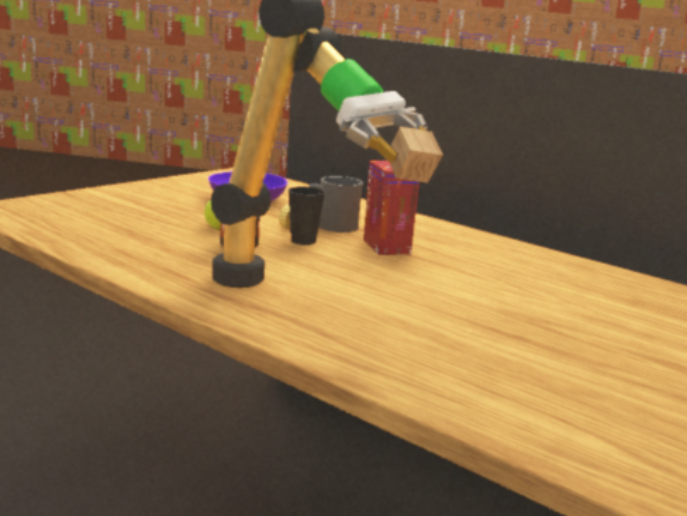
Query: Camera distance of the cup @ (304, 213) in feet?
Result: around 4.7ft
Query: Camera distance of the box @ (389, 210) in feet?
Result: around 4.6ft
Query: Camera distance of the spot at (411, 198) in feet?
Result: around 4.7ft
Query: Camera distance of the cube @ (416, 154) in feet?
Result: around 3.3ft
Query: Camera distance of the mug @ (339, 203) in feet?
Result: around 5.1ft
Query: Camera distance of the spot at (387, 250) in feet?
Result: around 4.7ft
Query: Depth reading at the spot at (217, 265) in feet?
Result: around 4.0ft
